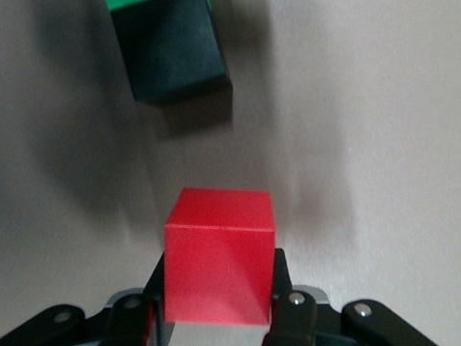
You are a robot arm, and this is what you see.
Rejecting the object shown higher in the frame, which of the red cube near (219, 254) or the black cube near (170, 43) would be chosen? the red cube
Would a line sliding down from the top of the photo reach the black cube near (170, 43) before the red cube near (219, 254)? yes
